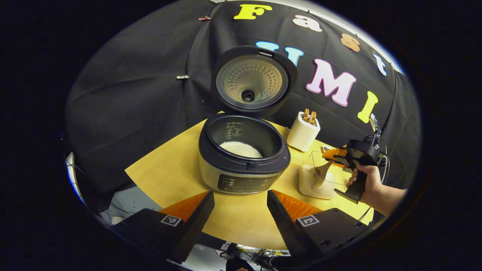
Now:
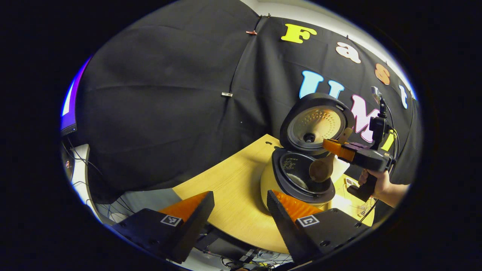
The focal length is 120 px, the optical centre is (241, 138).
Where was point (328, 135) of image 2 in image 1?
[271, 91]
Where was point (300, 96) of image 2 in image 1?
hidden
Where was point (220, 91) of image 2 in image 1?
[175, 75]
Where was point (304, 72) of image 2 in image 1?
[258, 43]
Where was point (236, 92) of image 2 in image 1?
[192, 73]
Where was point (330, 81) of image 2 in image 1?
[286, 48]
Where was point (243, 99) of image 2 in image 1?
[201, 78]
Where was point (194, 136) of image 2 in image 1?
[157, 123]
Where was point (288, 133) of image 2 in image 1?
[221, 94]
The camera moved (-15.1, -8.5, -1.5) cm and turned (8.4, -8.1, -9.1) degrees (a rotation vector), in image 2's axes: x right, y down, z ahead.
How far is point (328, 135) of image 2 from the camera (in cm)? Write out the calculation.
Same point in image 1: (271, 91)
Lens distortion: too large to triangulate
Depth ≈ 35.3 cm
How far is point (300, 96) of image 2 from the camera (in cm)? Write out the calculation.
Same point in image 1: hidden, so can't triangulate
Depth ≈ 77.5 cm
